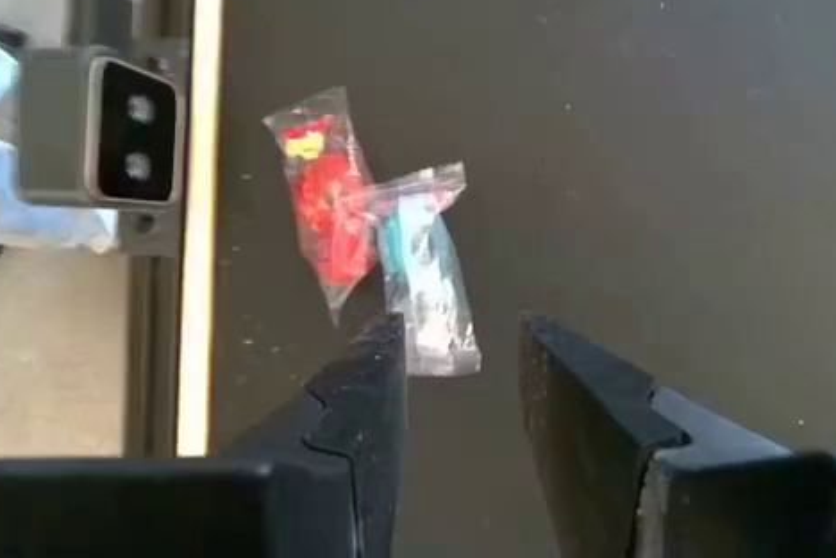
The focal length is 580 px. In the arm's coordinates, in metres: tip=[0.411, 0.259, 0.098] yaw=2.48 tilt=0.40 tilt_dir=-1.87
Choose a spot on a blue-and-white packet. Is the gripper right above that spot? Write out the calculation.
Blue-and-white packet: pixel (426, 272)
Spot straight below the gripper: (486, 294)
Error right in the image ≈ -0.020 m
Error up in the image ≈ 0.008 m
Image right, in the arm's axes = (cos(yaw), sin(yaw)) = (cos(2.48), sin(2.48)) = (-0.789, 0.614)
Image up, in the arm's axes = (-sin(yaw), cos(yaw)) = (-0.614, -0.789)
Move = error right · image right + error up · image up = -0.020 · (-0.789, 0.614) + 0.008 · (-0.614, -0.789) = (0.011, -0.019) m
Target = tip + move = (0.411, 0.259) + (0.011, -0.019) = (0.422, 0.240) m
Length of the move = √(0.011² + (-0.019)²) = 0.022 m
Lined up (within 0.02 m)? 0.022 ≥ 0.02, so no
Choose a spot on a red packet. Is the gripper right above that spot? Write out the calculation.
Red packet: pixel (324, 199)
Spot straight below the gripper: (486, 294)
Error right in the image ≈ -0.055 m
Error up in the image ≈ 0.033 m
Image right, in the arm's axes = (cos(yaw), sin(yaw)) = (cos(2.48), sin(2.48)) = (-0.789, 0.614)
Image up, in the arm's axes = (-sin(yaw), cos(yaw)) = (-0.614, -0.789)
Move = error right · image right + error up · image up = -0.055 · (-0.789, 0.614) + 0.033 · (-0.614, -0.789) = (0.023, -0.060) m
Target = tip + move = (0.411, 0.259) + (0.023, -0.060) = (0.434, 0.199) m
Length of the move = √(0.023² + (-0.060)²) = 0.064 m
Lined up (within 0.02 m)? 0.064 ≥ 0.02, so no
